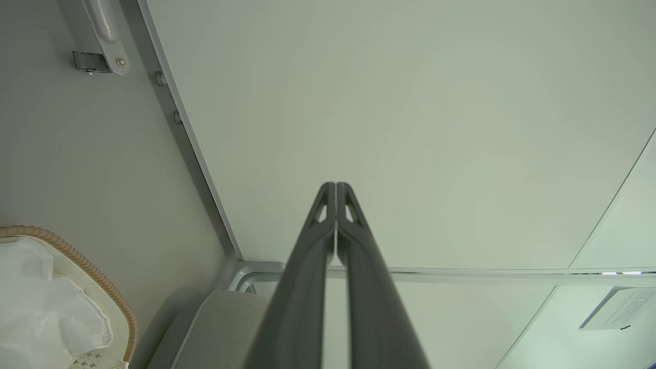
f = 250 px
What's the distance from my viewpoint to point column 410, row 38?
47.7 centimetres
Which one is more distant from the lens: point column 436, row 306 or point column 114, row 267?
point column 436, row 306
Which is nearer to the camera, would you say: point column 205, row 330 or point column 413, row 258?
point column 205, row 330
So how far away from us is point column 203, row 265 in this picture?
79.5 centimetres
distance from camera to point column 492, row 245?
74.0 centimetres
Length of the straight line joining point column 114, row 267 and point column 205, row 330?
24.6 centimetres
